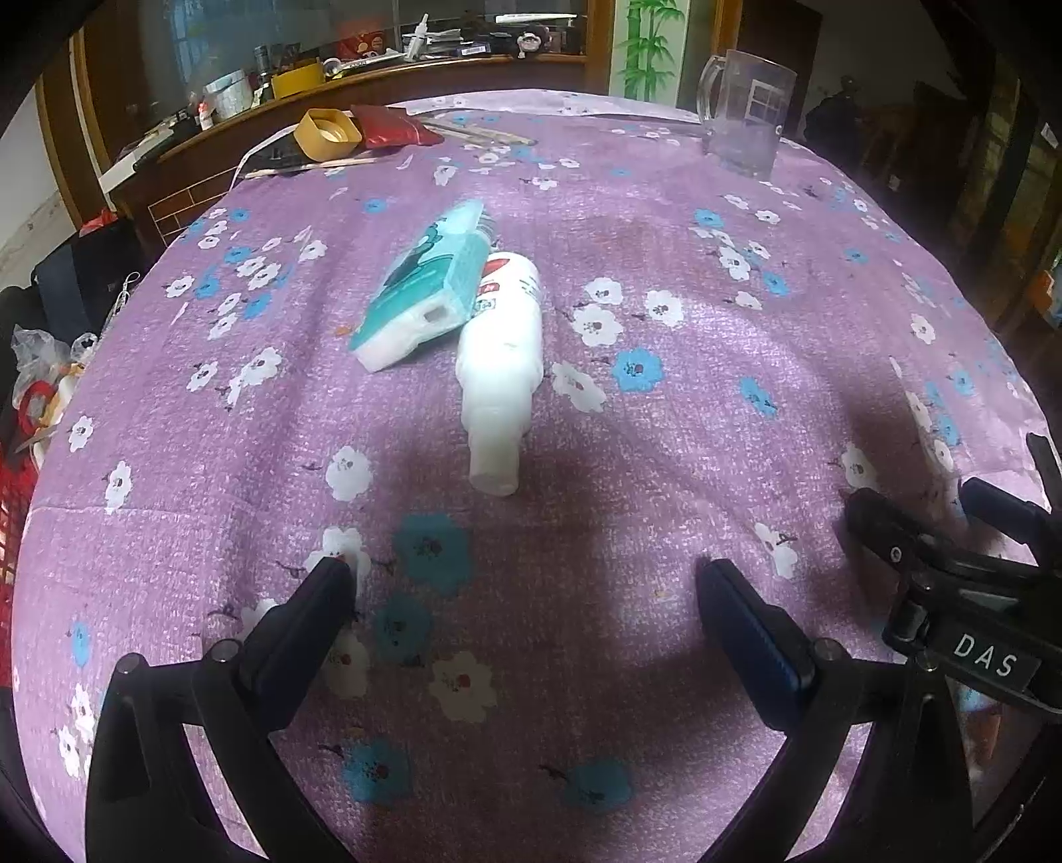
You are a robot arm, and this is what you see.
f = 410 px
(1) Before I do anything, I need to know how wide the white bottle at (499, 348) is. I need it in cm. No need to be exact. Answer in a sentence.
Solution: The real-world width of the white bottle at (499, 348) is close to 3 centimeters.
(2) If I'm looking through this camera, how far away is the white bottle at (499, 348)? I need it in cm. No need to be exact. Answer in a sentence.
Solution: From where the picture was taken, the white bottle at (499, 348) is about 13 centimeters away.
